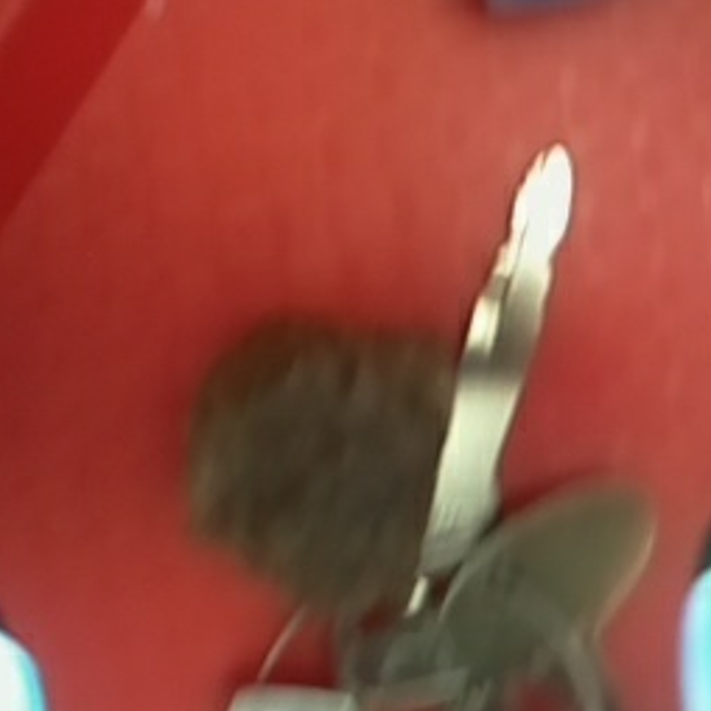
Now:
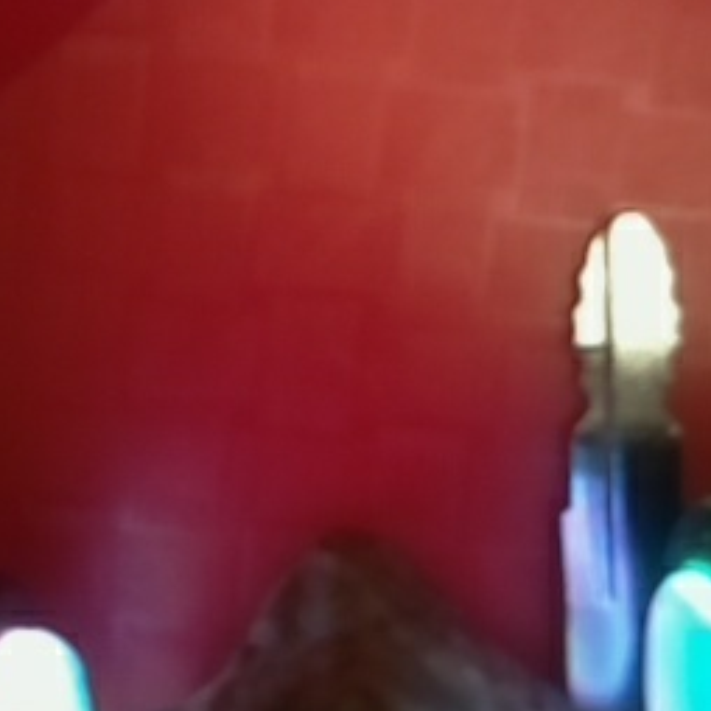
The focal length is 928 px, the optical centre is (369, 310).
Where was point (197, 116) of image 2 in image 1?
[109, 197]
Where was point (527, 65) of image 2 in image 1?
[261, 124]
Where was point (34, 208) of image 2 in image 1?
[45, 265]
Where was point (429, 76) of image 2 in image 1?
[215, 145]
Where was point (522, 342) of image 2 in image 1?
[301, 262]
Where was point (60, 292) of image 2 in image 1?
[69, 302]
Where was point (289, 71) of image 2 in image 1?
[147, 162]
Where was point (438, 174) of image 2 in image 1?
[234, 191]
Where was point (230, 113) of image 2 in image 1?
[125, 191]
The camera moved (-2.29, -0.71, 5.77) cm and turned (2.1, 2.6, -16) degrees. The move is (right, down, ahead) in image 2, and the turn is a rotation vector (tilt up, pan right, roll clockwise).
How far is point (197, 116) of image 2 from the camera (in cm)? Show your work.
Match in image 1: (109, 197)
Lens distortion: small
With the camera's turn undone = (109, 197) rotated by (-2.1, -2.6, 16) degrees = (102, 156)
Shift in x = 102 - 197 = -95 px
Pixels from centre = 102 - 369 = -267 px
Depth = (focal length * move right - pixels from centre * move ahead) / shift = (928 * (-2.29) - (-267) * 5.77) / (-95) = (-2125.12 - (-1540.59)) / (-95) = -584.53 / (-95) = 6.2 cm
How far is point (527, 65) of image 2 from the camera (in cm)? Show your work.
Match in image 1: (261, 124)
Lens distortion: small
With the camera's turn undone = (261, 124) rotated by (-2.1, -2.6, 16) degrees = (270, 130)
Shift in x = 270 - 527 = -257 px
Pixels from centre = 270 - 369 = -99 px
Depth = (focal length * move right - pixels from centre * move ahead) / shift = (928 * (-2.29) - (-99) * 5.77) / (-257) = (-2125.12 - (-571.23)) / (-257) = -1553.89 / (-257) = 6.0 cm
